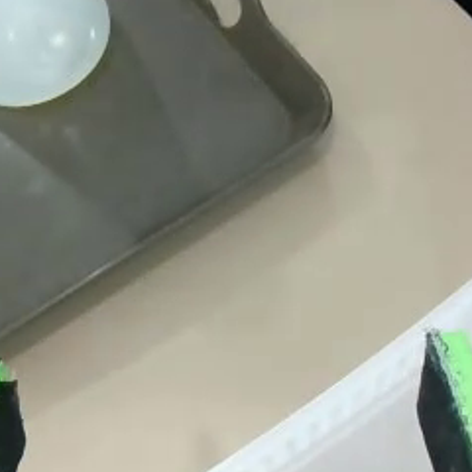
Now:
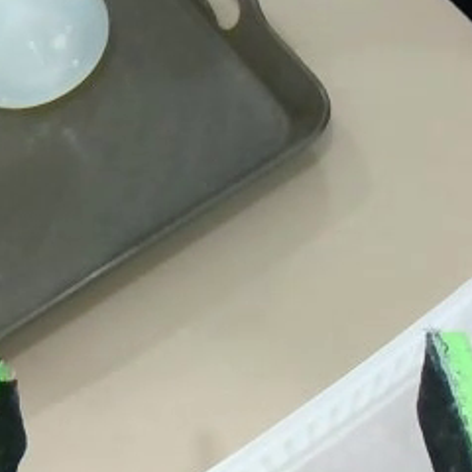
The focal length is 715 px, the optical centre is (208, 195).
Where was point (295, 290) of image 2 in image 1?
[297, 289]
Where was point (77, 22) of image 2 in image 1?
[78, 20]
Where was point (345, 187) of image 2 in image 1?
[347, 186]
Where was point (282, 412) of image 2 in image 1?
[283, 411]
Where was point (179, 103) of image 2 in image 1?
[181, 101]
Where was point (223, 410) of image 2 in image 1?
[224, 409]
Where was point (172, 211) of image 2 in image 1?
[173, 210]
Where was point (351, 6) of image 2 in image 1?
[353, 5]
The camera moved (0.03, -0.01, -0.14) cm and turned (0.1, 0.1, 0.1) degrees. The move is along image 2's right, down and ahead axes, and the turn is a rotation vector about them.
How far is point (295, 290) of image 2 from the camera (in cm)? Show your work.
In image 1: (297, 289)
Lens distortion: small
With the camera's turn undone = (297, 289) rotated by (-0.1, -0.1, -0.1) degrees = (296, 290)
Shift in x = 296 − 295 = 1 px, too small to triangulate
Depth by eye ≈ 37.5 cm
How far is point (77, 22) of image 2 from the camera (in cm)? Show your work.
In image 1: (78, 20)
Lens distortion: too large to triangulate
Depth by eye ≈ 40.7 cm
